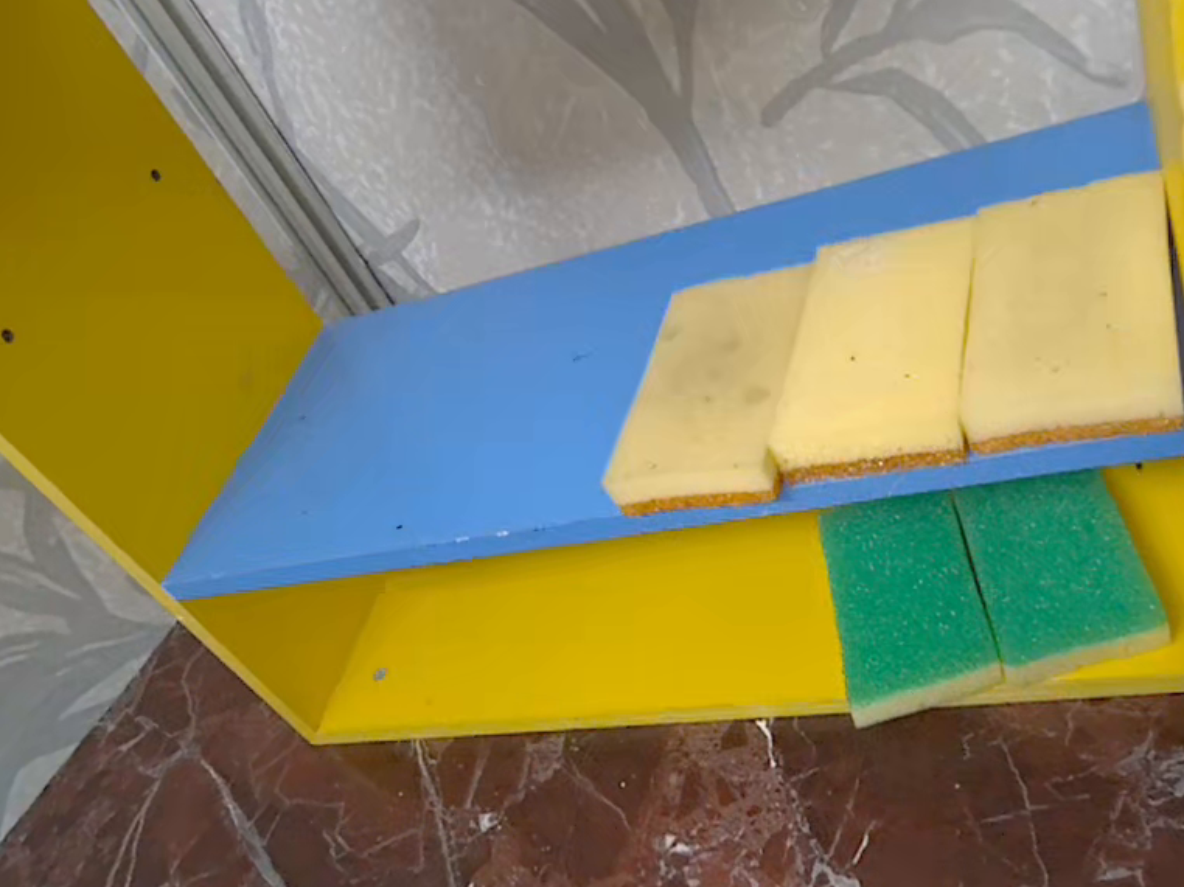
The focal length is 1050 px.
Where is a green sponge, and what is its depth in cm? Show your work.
Position in the image: (914, 633)
Endpoints: (836, 620), (978, 591)
Size in the image = sqrt((978 - 836)**2 + (620 - 591)**2) = 145 px
Actual size ~ 6.6 cm
Depth = focal length * actual size / size in the image = 1050 * 6.6 / 145 = 47.8 cm
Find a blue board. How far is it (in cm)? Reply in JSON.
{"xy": [428, 452], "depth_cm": 52.2}
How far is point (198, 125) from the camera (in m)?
0.839
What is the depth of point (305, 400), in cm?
61.2
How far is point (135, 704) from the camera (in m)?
0.738
